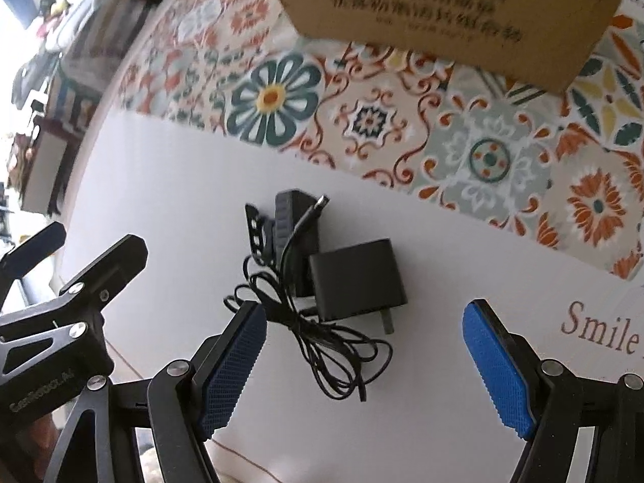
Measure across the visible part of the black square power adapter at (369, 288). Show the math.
True size ≈ 5.1 cm
Endpoints: (316, 300), (402, 282)
Apparent size = sqrt((402 - 316)^2 + (300 - 282)^2) = 88 px
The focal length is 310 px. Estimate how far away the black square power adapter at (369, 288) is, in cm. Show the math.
Depth = focal length * true size / apparent size = 310 * 5.1 / 88 = 18.0 cm
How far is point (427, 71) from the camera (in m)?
0.22
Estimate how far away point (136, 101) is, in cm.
29.0
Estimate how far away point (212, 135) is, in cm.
25.2
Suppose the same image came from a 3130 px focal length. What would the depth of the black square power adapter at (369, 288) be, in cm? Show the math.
Depth = focal length * true size / apparent size = 3130 * 5.1 / 88 = 181.4 cm
